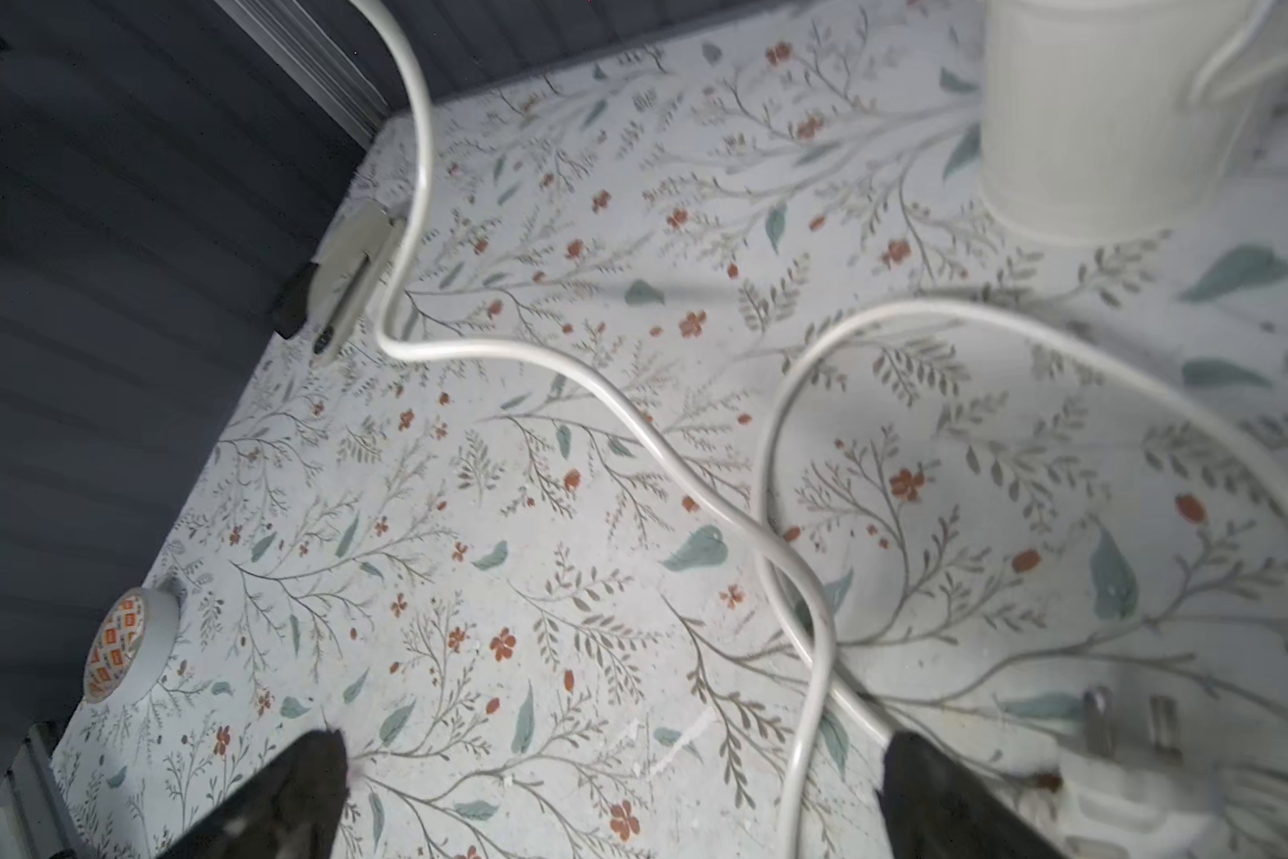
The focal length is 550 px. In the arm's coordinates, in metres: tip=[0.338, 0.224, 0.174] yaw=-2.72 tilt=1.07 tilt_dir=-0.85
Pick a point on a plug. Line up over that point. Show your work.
Plug: at (1136, 805)
Going straight down, the gripper lands at: (806, 786)
Gap right in the image: about 0.096 m
Gap up in the image: about -0.004 m
Image right, in the arm's axes = (cos(yaw), sin(yaw)) = (cos(-2.72), sin(-2.72)) = (-0.912, -0.409)
Image up, in the arm's axes = (-sin(yaw), cos(yaw)) = (0.409, -0.912)
Move = gap right * image right + gap up * image up = 0.096 * (-0.912, -0.409) + (-0.004) * (0.409, -0.912) = (-0.089, -0.036) m
Goal = tip + move = (0.338, 0.224) + (-0.089, -0.036) = (0.249, 0.188) m
Length of the move = sqrt((-0.089)^2 + (-0.036)^2) = 0.096 m
Lined up before the move (within 0.02 m)? 0.096 >= 0.02, so no
